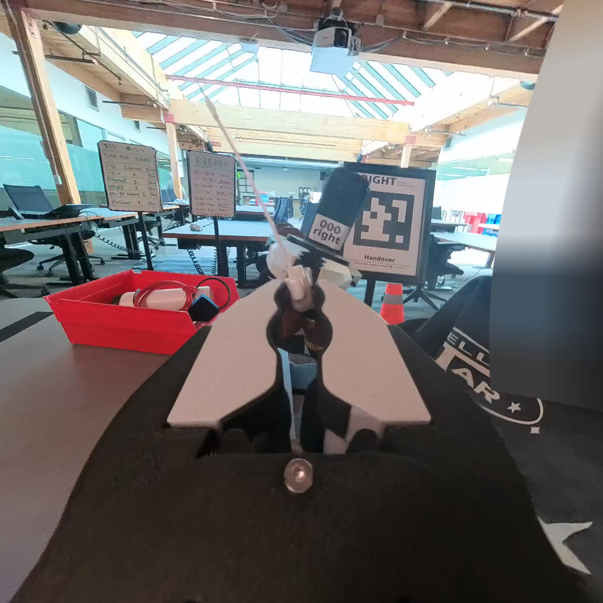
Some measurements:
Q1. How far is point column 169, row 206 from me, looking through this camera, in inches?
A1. roughly 177.5 inches

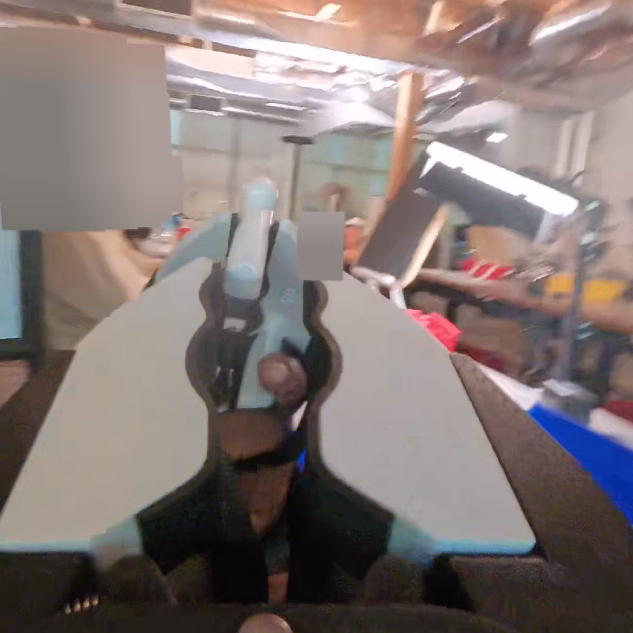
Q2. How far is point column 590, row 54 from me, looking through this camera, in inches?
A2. roughly 190.9 inches

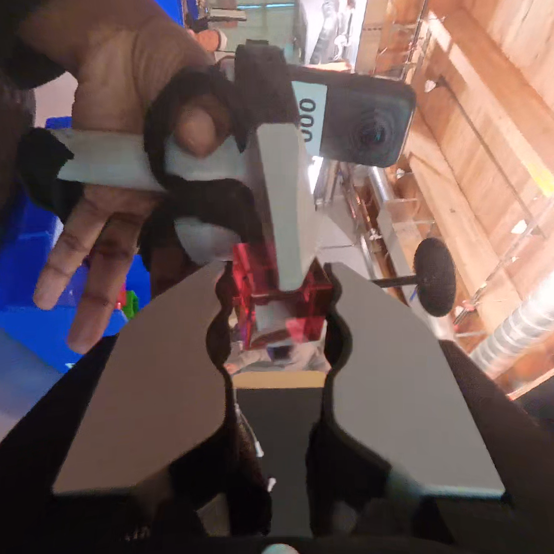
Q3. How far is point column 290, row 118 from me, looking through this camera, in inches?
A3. roughly 5.2 inches

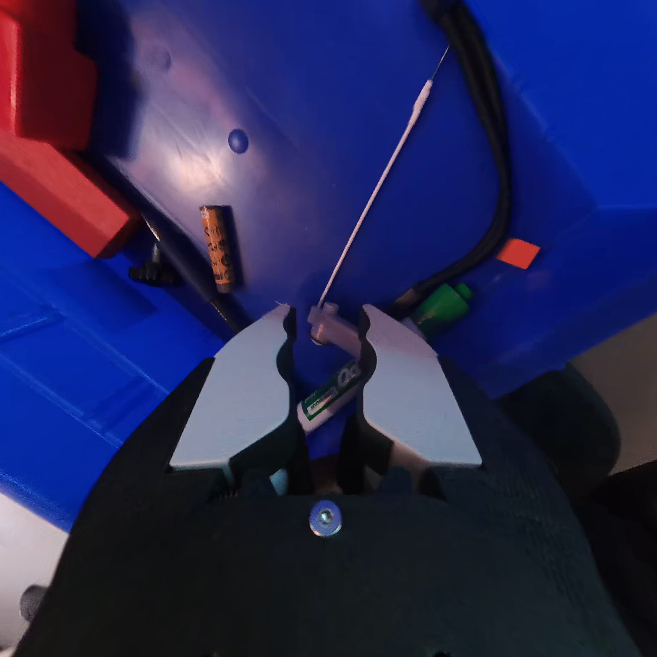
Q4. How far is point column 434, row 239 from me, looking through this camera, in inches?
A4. roughly 5.2 inches

